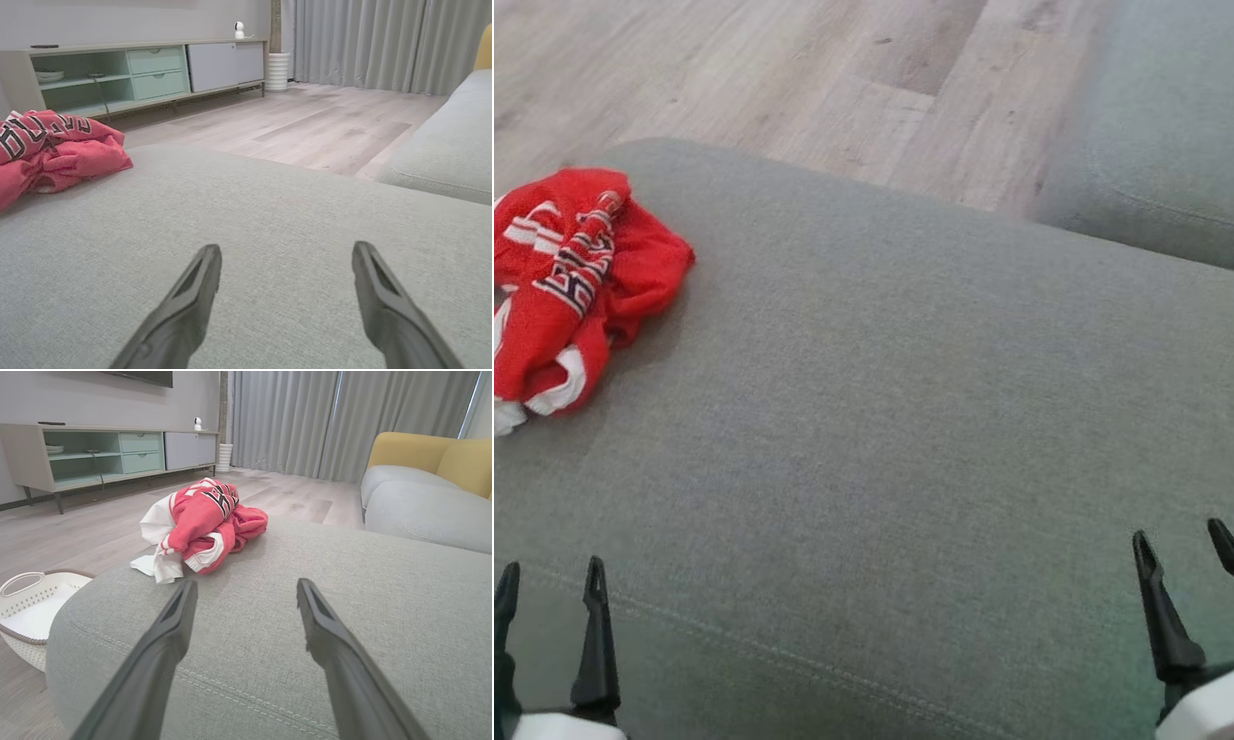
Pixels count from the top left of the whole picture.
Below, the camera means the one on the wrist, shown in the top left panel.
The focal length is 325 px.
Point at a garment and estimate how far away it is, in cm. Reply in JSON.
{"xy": [31, 157], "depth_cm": 41.3}
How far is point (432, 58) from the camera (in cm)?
314.2
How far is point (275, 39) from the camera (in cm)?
323.3
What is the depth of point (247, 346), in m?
0.224
